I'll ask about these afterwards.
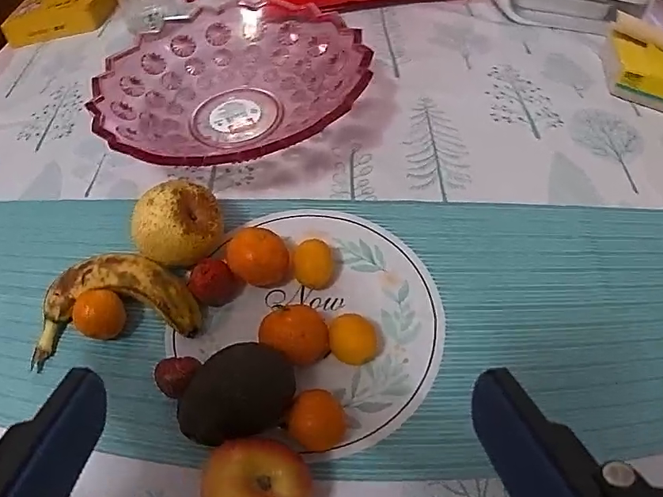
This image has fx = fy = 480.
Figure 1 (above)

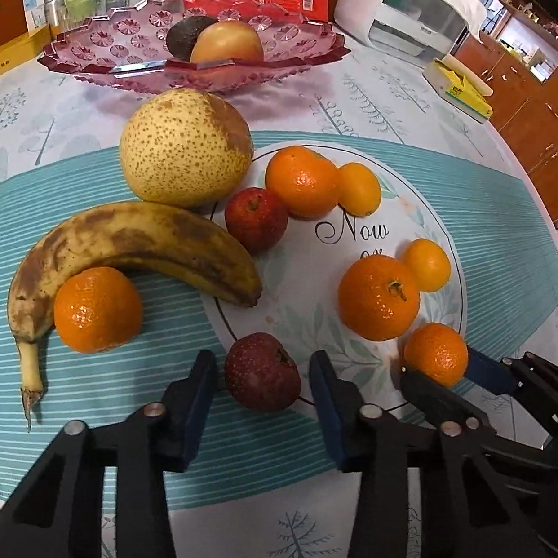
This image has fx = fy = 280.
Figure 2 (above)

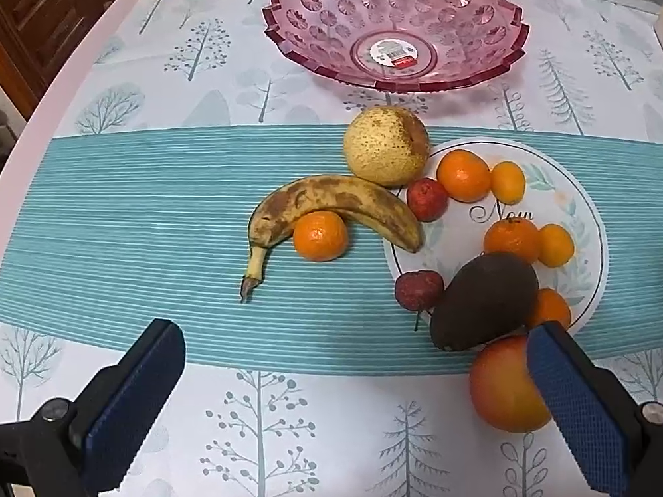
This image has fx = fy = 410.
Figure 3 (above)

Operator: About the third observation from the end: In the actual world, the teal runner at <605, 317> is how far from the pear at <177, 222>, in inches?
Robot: The Euclidean distance from the teal runner at <605, 317> to the pear at <177, 222> measures 13.3 inches.
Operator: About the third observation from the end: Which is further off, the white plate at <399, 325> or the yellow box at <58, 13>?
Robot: Between the white plate at <399, 325> and the yellow box at <58, 13>, the more distant from the lens is the yellow box.
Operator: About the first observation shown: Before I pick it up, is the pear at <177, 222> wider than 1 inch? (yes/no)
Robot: yes
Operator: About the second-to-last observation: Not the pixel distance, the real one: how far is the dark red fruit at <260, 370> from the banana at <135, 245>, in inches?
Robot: Between the dark red fruit at <260, 370> and the banana at <135, 245>, the distance is 3.0 inches.
